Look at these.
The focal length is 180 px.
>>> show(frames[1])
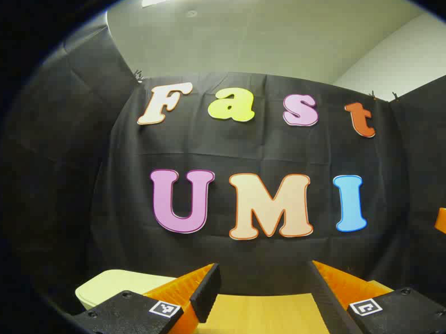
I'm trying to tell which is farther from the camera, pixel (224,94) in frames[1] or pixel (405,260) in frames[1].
pixel (224,94) in frames[1]
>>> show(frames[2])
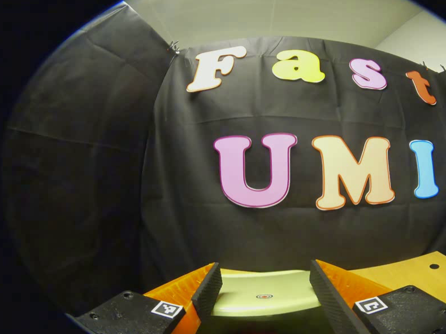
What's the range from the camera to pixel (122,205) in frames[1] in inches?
31.1 inches
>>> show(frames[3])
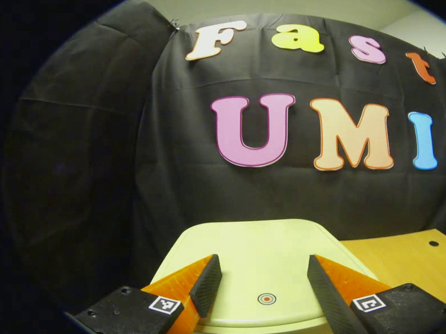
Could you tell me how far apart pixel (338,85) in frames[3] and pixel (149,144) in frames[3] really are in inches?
32.5 inches
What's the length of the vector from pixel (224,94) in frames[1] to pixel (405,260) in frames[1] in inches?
49.5 inches
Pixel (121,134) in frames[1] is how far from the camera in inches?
34.1 inches
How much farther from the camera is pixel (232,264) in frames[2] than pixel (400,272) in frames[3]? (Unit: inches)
18.0 inches
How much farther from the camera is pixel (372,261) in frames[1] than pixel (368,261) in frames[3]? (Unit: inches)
5.3 inches
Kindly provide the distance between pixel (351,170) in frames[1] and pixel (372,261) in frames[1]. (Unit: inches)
20.1 inches
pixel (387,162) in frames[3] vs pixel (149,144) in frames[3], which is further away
pixel (149,144) in frames[3]
